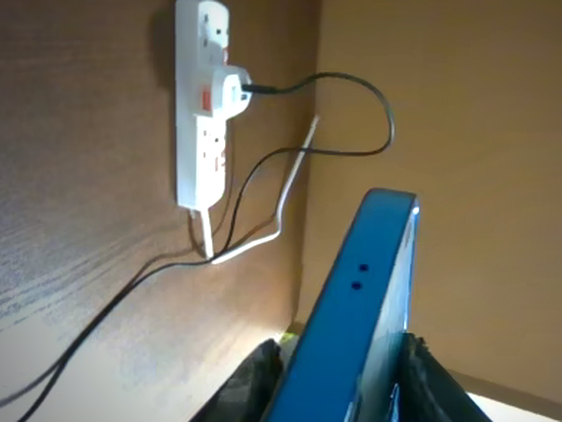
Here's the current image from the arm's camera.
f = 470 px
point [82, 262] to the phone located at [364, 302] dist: 36.6 centimetres
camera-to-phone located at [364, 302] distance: 7.7 centimetres
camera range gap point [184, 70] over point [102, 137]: 6.1 centimetres
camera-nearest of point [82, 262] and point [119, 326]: Point [82, 262]
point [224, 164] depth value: 58.2 centimetres
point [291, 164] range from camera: 79.0 centimetres
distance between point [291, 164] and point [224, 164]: 22.7 centimetres
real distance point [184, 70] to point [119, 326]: 24.8 centimetres
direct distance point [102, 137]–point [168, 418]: 36.0 centimetres
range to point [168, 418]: 58.0 centimetres
